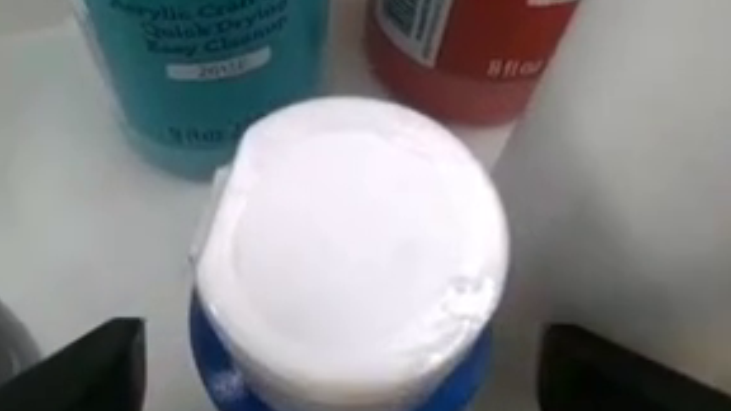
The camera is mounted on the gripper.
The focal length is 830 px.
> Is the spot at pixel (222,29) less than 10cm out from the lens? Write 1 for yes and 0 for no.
0
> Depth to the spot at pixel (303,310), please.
7.7cm.
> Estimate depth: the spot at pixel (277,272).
7.9cm.
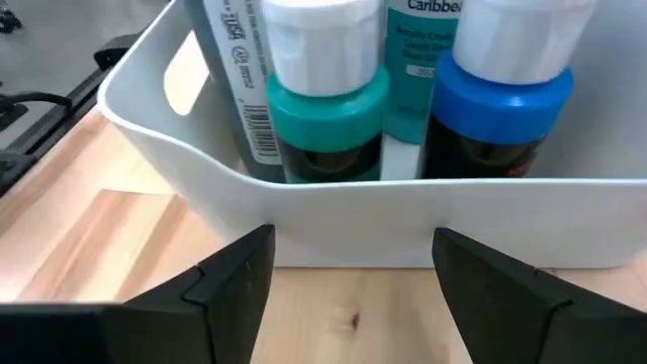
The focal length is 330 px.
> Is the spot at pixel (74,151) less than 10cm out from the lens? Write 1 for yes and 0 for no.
0
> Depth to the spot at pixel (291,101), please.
9.8cm.
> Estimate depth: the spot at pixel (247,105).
12.9cm.
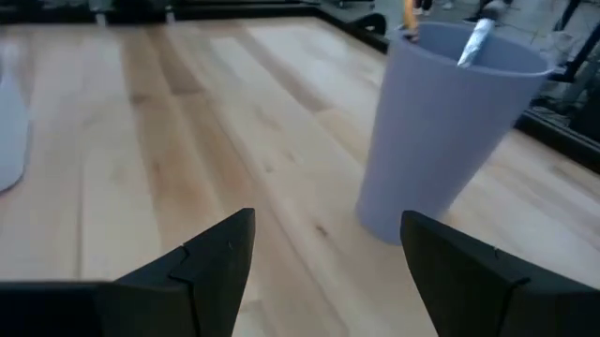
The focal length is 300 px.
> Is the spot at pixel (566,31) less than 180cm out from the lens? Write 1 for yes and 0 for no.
0
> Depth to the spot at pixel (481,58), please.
18.2cm.
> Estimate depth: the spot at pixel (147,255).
19.0cm.
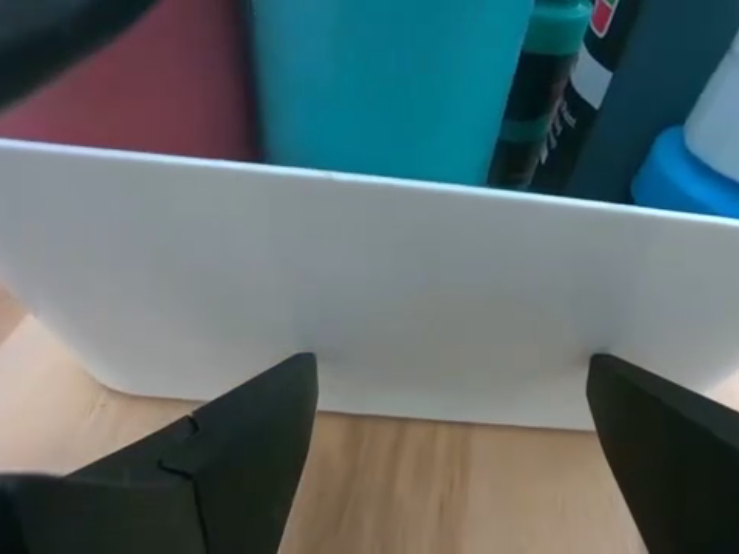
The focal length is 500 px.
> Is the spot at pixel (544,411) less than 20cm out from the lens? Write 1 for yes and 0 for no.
1
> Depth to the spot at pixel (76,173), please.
7.7cm.
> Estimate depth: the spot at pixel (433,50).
8.6cm.
